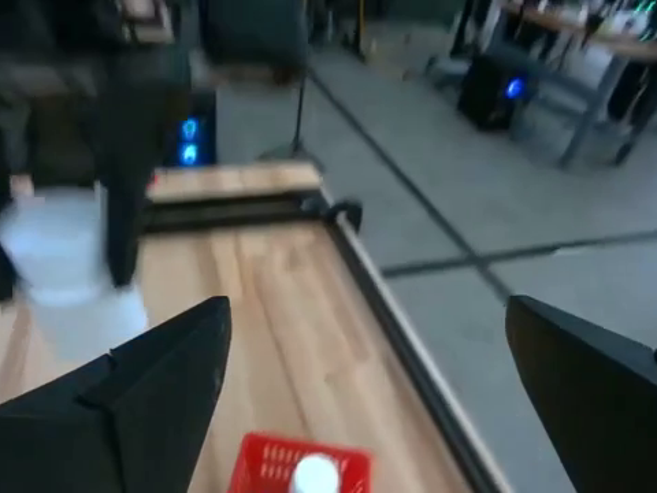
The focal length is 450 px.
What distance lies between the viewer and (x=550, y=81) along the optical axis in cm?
305.2

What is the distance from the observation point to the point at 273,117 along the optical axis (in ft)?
10.33

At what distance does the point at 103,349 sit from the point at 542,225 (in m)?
2.65

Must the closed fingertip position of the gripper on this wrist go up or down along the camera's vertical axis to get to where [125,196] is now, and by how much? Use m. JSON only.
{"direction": "up", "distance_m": 0.035}

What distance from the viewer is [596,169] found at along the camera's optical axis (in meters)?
3.18

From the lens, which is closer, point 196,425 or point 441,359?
point 196,425

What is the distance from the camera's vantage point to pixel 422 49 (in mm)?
4912

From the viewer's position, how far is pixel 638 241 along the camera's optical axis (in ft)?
8.13

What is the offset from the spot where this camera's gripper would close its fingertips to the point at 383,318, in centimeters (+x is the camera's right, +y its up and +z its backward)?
(6.0, -7.7, -48.0)

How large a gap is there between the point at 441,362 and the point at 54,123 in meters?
1.62

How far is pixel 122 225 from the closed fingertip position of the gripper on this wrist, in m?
0.10

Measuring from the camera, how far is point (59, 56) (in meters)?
0.15

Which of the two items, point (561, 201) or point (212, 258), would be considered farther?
point (561, 201)

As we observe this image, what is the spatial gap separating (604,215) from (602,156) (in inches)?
38.63

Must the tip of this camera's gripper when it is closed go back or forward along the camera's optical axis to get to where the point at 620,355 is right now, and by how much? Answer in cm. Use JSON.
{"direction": "back", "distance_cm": 3.6}

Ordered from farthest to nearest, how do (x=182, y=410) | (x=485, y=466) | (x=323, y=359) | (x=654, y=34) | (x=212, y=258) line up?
(x=654, y=34) → (x=212, y=258) → (x=323, y=359) → (x=485, y=466) → (x=182, y=410)

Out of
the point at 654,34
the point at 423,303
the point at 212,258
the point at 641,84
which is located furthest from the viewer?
the point at 641,84

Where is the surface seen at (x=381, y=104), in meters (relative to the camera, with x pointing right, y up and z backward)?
(0.424, 1.139, -3.567)

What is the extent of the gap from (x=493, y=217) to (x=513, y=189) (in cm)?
41.7

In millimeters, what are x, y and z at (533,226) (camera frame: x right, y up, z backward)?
(1144, 111, -2458)

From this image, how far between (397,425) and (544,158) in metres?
3.23

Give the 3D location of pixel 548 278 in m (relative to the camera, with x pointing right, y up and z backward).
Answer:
(1.052, -0.154, -2.104)

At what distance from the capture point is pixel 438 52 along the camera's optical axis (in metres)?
4.86

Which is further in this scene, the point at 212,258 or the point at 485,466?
the point at 212,258

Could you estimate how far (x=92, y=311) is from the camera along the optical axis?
0.17m

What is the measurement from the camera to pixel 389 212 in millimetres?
2367

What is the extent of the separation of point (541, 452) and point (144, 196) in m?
1.59
